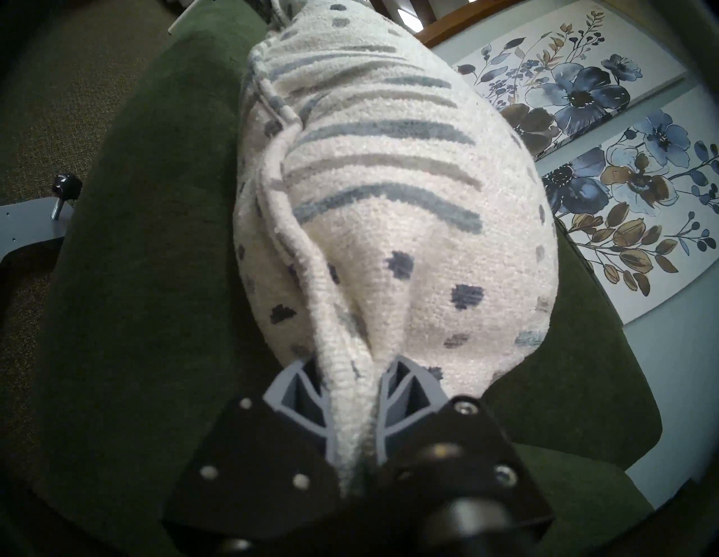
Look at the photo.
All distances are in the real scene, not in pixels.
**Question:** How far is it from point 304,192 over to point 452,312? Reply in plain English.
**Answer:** 7.4 cm

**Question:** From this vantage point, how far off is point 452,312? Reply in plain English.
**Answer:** The camera is 10.5 cm from point 452,312.

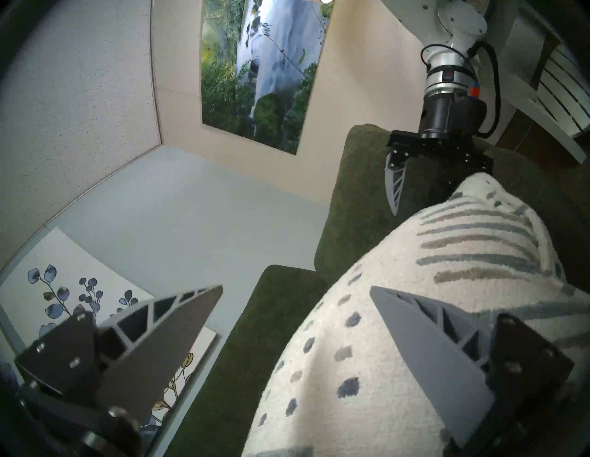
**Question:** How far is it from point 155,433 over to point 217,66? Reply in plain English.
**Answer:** 199.4 cm

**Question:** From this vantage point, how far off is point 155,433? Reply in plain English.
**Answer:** The camera is 65.6 cm from point 155,433.

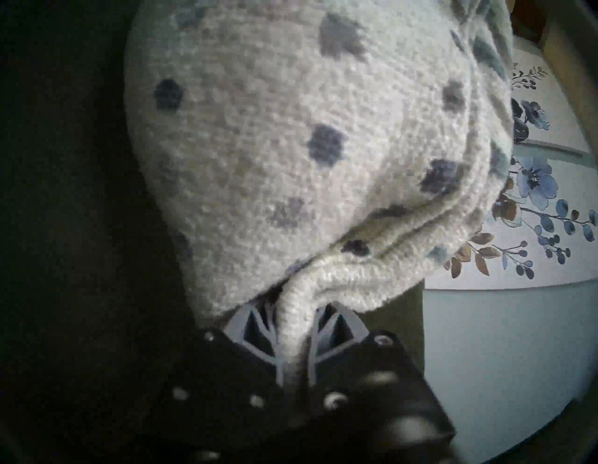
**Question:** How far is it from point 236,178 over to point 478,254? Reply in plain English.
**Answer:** 108.0 cm

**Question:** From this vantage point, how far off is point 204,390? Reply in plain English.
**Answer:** The camera is 5.5 cm from point 204,390.

